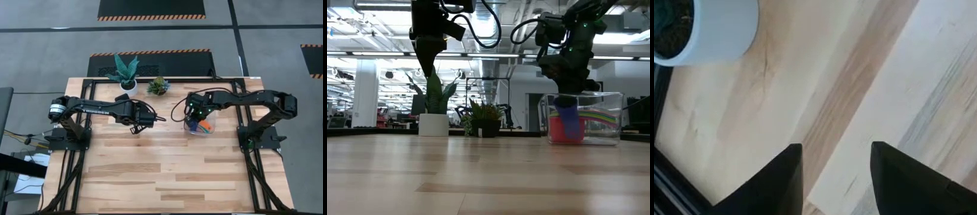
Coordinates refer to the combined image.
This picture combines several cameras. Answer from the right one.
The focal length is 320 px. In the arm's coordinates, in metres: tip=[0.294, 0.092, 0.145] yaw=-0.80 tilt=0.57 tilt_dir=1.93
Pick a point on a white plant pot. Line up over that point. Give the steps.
White plant pot: pixel (700, 14)
Going straight down, the gripper lands at: (924, 102)
Error right in the picture ≈ -0.160 m
Error up in the picture ≈ 0.071 m
Picture right, in the arm's axes = (cos(yaw), sin(yaw)) = (cos(-0.80), sin(-0.80)) = (0.697, -0.717)
Picture up, in the arm's axes = (-sin(yaw), cos(yaw)) = (0.717, 0.697)
Move = error right × picture right + error up × picture up = -0.160 × (0.697, -0.717) + 0.071 × (0.717, 0.697) = (-0.061, 0.164) m
Goal = tip + move = (0.294, 0.092) + (-0.061, 0.164) = (0.233, 0.256) m
Length of the move = √((-0.061)² + 0.164²) = 0.175 m
Lined up already (within 0.02 m)? 0.175 ≥ 0.02, so no
